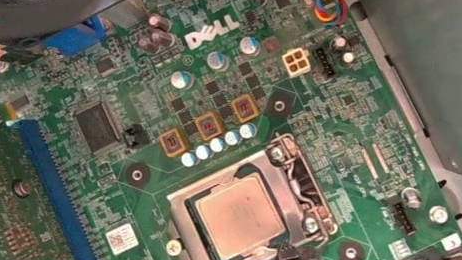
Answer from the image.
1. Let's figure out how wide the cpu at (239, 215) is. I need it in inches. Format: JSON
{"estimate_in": 1.3}
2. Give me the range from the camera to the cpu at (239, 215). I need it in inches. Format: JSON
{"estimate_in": 7.1}
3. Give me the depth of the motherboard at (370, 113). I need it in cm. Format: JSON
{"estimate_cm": 18.7}
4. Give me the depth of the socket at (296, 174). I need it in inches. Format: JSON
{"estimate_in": 7.2}
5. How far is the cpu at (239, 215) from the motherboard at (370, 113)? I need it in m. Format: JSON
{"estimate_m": 0.077}
